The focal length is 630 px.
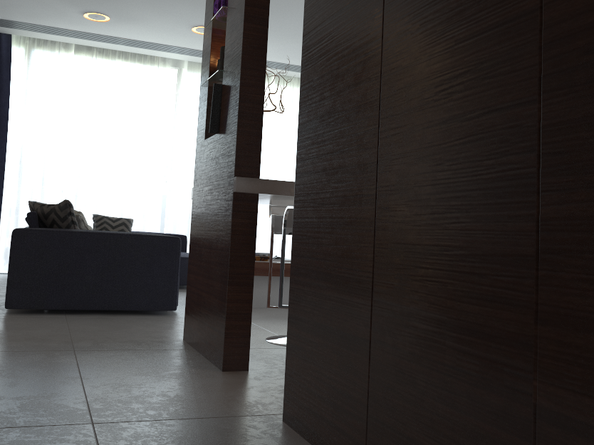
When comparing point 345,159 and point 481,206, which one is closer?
point 481,206

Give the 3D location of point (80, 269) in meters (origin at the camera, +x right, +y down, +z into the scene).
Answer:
(-1.31, 0.28, 3.79)

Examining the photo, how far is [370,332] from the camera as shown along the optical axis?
1424mm

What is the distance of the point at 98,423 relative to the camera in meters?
1.74

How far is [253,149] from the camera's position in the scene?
2.53 metres

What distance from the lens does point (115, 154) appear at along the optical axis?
709cm

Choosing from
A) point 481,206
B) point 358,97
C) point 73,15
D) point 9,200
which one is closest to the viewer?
point 481,206

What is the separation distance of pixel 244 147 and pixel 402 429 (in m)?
1.48

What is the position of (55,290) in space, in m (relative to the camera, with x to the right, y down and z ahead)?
(-1.43, 0.40, 3.74)

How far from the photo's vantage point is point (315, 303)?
1706 mm

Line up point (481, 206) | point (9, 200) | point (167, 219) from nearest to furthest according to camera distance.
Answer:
point (481, 206) < point (9, 200) < point (167, 219)

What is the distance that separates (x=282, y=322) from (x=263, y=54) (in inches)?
76.7

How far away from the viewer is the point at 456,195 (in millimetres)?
1154

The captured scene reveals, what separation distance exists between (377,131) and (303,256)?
1.65ft

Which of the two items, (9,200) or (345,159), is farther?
(9,200)

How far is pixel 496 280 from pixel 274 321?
307 cm

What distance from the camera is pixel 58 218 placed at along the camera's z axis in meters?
3.92

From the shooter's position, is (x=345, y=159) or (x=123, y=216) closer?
(x=345, y=159)

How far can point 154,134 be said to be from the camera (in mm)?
7255

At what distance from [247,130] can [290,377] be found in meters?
1.08

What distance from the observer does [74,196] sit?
6910 millimetres

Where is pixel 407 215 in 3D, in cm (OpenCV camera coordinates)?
(23, -2, 130)

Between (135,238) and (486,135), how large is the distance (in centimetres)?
314
